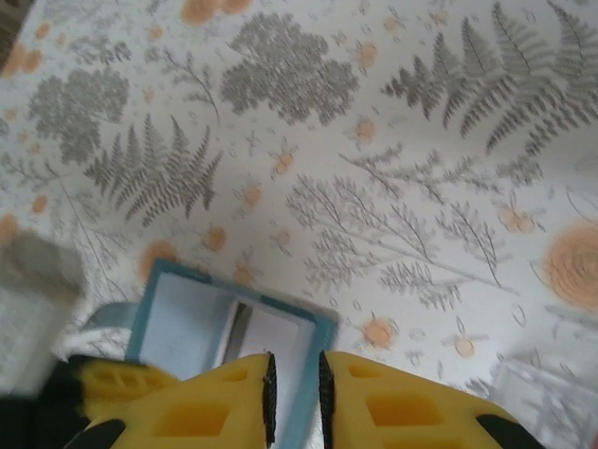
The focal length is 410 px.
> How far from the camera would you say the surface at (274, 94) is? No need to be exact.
Roughly 32 cm.
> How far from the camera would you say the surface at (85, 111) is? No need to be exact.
Roughly 41 cm.
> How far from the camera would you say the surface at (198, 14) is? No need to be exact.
Roughly 37 cm.
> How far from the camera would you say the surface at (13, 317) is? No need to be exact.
Roughly 12 cm.
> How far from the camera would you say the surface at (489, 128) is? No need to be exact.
Roughly 25 cm.
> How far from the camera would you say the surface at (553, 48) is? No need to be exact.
Roughly 24 cm.
